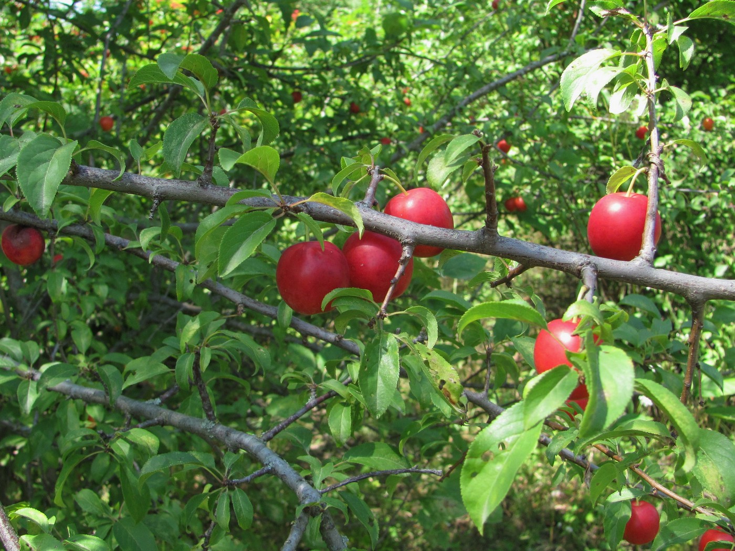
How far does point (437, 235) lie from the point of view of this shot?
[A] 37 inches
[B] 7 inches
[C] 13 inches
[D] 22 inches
C
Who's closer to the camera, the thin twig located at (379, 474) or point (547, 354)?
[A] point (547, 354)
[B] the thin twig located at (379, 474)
A
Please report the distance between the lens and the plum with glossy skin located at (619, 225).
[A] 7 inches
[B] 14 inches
B
